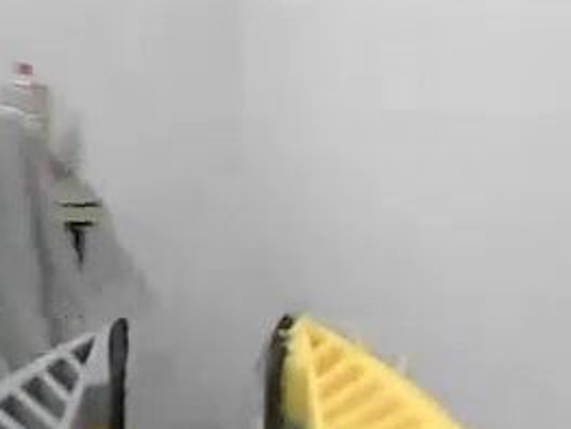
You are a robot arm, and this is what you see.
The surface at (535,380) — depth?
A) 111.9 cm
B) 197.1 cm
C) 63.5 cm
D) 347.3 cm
A
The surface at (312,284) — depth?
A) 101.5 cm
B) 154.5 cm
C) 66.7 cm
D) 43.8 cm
B
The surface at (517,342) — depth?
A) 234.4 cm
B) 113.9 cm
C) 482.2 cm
B
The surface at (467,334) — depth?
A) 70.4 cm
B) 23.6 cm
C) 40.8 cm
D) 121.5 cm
D
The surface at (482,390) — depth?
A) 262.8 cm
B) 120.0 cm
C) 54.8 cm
B
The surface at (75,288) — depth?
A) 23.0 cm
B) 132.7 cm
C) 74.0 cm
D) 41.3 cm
C
